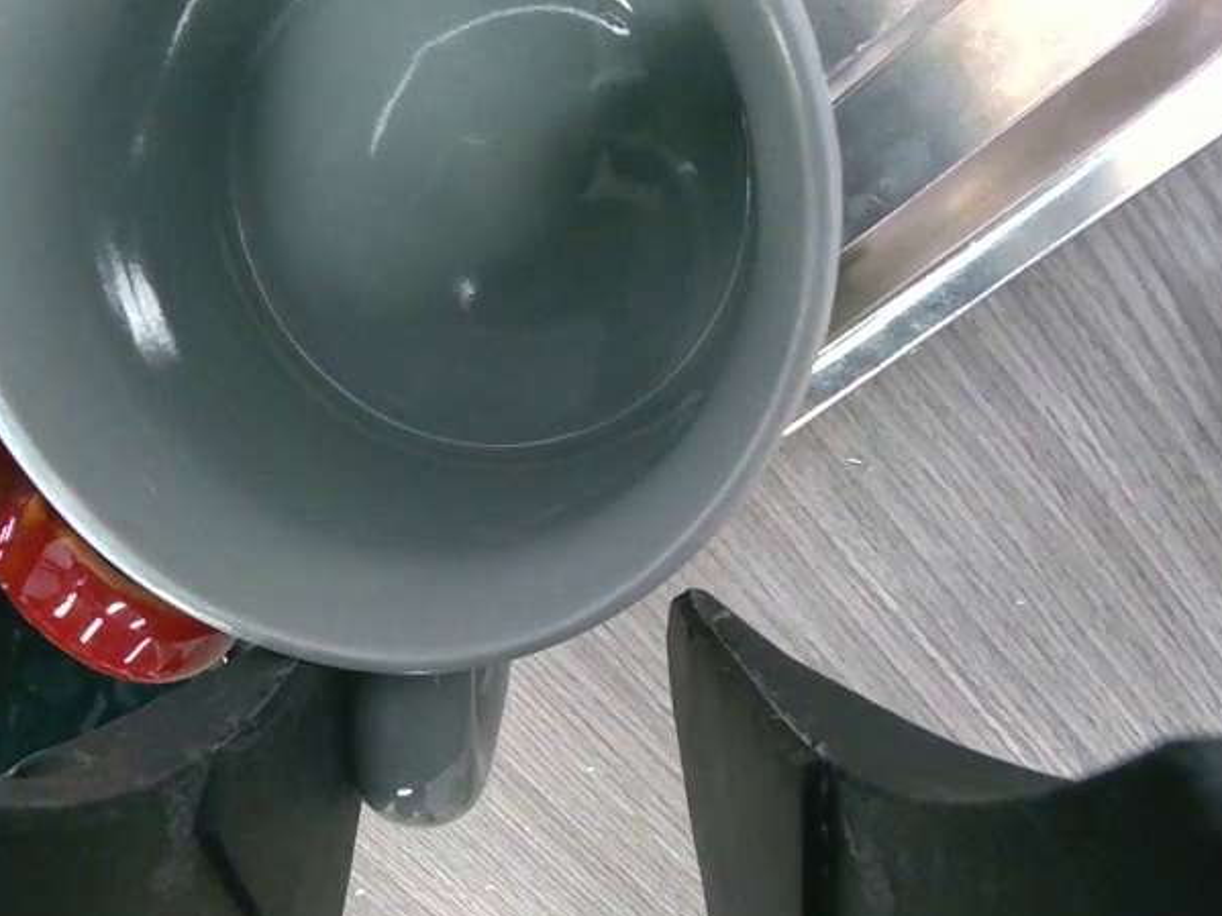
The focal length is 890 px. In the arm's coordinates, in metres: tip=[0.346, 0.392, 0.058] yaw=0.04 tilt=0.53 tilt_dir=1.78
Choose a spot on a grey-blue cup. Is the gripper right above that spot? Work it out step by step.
Grey-blue cup: pixel (386, 253)
Where the gripper would land: (522, 605)
Gap right in the picture ≈ -0.024 m
Gap up in the picture ≈ 0.056 m
Picture right, in the arm's axes = (cos(yaw), sin(yaw)) = (cos(0.04), sin(0.04)) = (0.999, 0.040)
Picture up, in the arm's axes = (-sin(yaw), cos(yaw)) = (-0.040, 0.999)
Move = gap right × picture right + gap up × picture up = -0.024 × (0.999, 0.040) + 0.056 × (-0.040, 0.999) = (-0.026, 0.055) m
Target = tip + move = (0.346, 0.392) + (-0.026, 0.055) = (0.320, 0.447) m
Length of the move = √((-0.026)² + 0.055²) = 0.061 m
Lined up (within 0.02 m)? 0.061 ≥ 0.02, so no
